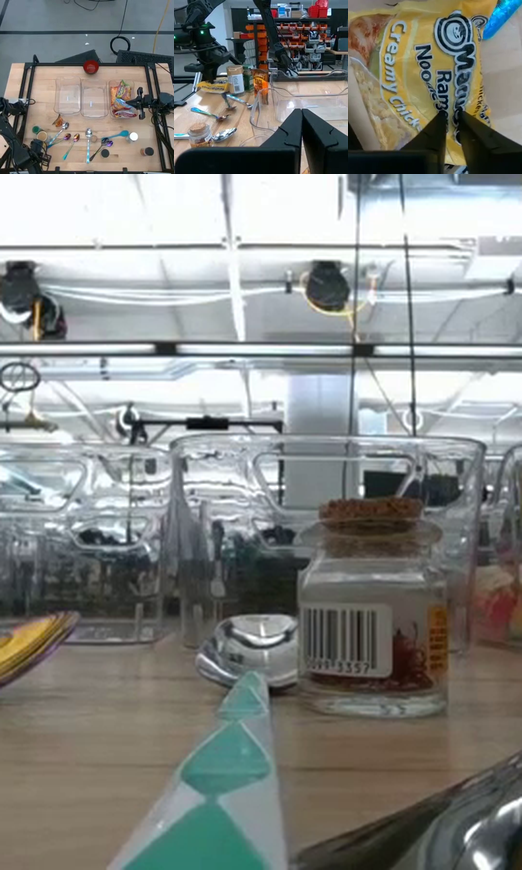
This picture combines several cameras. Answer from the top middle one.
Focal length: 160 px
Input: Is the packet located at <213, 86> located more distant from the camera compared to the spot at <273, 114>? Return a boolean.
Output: true
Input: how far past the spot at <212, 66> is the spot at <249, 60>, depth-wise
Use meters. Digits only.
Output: 2.28
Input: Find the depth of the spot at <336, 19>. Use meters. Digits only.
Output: 4.44
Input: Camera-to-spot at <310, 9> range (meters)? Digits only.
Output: 2.11
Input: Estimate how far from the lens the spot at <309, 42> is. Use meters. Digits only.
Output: 2.14
